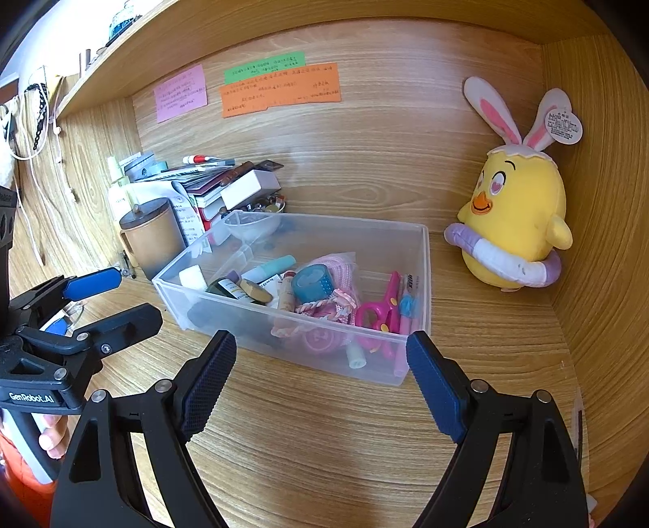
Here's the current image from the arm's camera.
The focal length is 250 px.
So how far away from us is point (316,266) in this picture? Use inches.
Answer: 9.9 in
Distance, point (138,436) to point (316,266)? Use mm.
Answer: 254 mm
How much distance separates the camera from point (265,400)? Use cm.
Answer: 19.4 cm
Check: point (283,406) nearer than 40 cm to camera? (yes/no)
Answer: Yes
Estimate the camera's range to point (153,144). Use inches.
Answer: 16.6 in
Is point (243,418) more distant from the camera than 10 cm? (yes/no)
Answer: Yes
